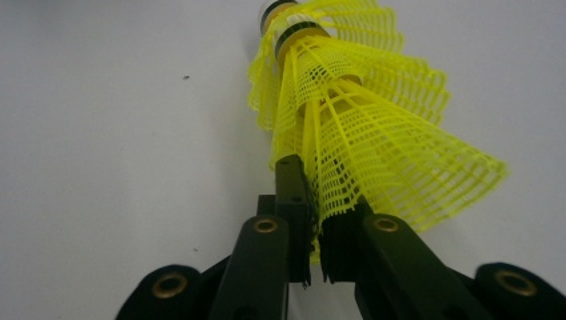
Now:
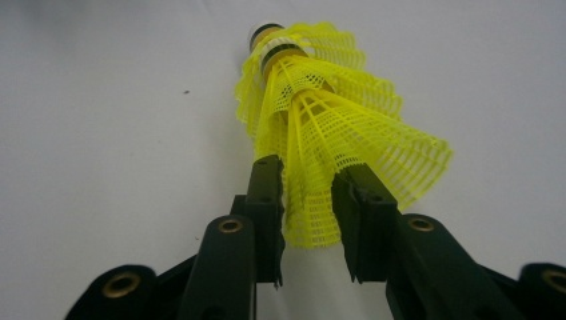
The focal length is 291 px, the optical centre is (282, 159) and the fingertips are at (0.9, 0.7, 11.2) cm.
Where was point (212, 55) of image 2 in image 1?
[218, 35]
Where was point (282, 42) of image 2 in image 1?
[302, 19]
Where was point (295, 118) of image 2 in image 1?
[313, 114]
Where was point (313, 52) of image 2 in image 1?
[335, 34]
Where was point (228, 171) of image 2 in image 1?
[238, 169]
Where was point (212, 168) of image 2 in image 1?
[220, 165]
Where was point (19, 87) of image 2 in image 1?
out of view
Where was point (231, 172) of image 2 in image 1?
[242, 170]
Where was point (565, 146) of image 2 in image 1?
out of view
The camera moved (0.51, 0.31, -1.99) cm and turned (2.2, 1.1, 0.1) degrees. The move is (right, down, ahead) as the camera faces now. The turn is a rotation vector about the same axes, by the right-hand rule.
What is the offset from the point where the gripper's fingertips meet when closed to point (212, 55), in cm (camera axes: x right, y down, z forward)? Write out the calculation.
In image 1: (218, 35)
Lens distortion: small
Corrected for the turn = (218, 35) rotated by (-2.2, -1.1, -0.1) degrees = (213, 48)
Disparity in y = 48 − 55 = -7 px, too small to triangulate
Depth by eye ≈ 18.5 cm
Right of the camera = (x − centre x) × depth ÷ focal length = (212 − 282) × 18.5 ÷ 291 = -4.5 cm
Down from the camera = (y − centre y) × depth ÷ focal length = (55 − 159) × 18.5 ÷ 291 = -6.6 cm
From the fingertips = (right, down, depth) − fingertips = (-4.5, -6.6, 18.5) − (0.9, 0.7, 11.2) = (-5.4, -7.3, 7.3) cm
Between the fingers? no
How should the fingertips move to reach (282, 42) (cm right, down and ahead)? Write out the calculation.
In image 1: (302, 19)
Lens distortion: small
Corrected for the turn = (302, 19) rotated by (-2.2, -1.1, -0.1) degrees = (296, 33)
Disparity in x = 296 − 282 = 14 px
Pixels from centre = 296 − 282 = 14 px
Depth = (focal length × move right − pixels from centre × move ahead) ÷ disparity = (291 × 0.51 − 14 × (-1.99)) ÷ 14 = (148.41 − (-27.86)) ÷ 14 = 176.27 ÷ 14 = 12.6 cm
Right of the camera = (x − centre x) × depth ÷ focal length = (282 − 282) × 12.6 ÷ 291 = 0.0 cm
Down from the camera = (y − centre y) × depth ÷ focal length = (42 − 159) × 12.6 ÷ 291 = -5.1 cm
From the fingertips = (right, down, depth) − fingertips = (0.0, -5.1, 12.6) − (0.9, 0.7, 11.2) = (-0.9, -5.8, 1.4) cm
Between the fingers? no
